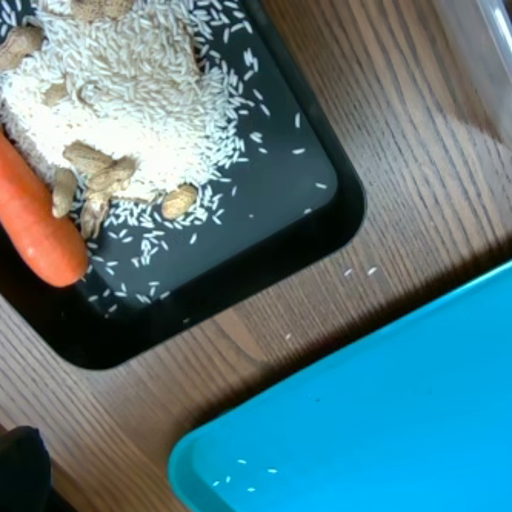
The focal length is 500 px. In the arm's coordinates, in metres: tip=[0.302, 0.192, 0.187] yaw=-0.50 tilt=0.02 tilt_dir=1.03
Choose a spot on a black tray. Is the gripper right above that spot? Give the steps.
Black tray: at (289, 220)
Spot straight below the gripper: (285, 187)
Gap right in the image ≈ 0.002 m
Gap up in the image ≈ -0.019 m
Image right, in the arm's axes = (cos(yaw), sin(yaw)) = (cos(-0.50), sin(-0.50)) = (0.878, -0.479)
Image up, in the arm's axes = (-sin(yaw), cos(yaw)) = (0.479, 0.878)
Move = gap right × image right + gap up × image up = 0.002 × (0.878, -0.479) + (-0.019) × (0.479, 0.878) = (-0.007, -0.018) m
New position = tip + move = (0.302, 0.192) + (-0.007, -0.018) = (0.295, 0.174) m
Length of the move = √((-0.007)² + (-0.018)²) = 0.019 m
Lined up (within 0.02 m)? 0.019 < 0.02, so yes
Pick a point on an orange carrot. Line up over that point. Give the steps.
Orange carrot: at (46, 239)
Spot straight below the gripper: (285, 187)
Gap right in the image ≈ -0.122 m
Gap up in the image ≈ -0.021 m
Image right, in the arm's axes = (cos(yaw), sin(yaw)) = (cos(-0.50), sin(-0.50)) = (0.878, -0.479)
Image up, in the arm's axes = (-sin(yaw), cos(yaw)) = (0.479, 0.878)
Move = gap right × image right + gap up × image up = -0.122 × (0.878, -0.479) + (-0.021) × (0.479, 0.878) = (-0.117, 0.040) m
New position = tip + move = (0.302, 0.192) + (-0.117, 0.040) = (0.185, 0.232) m
Length of the move = √((-0.117)² + 0.040²) = 0.124 m
Already lined up (within 0.02 m)? 0.124 ≥ 0.02, so no
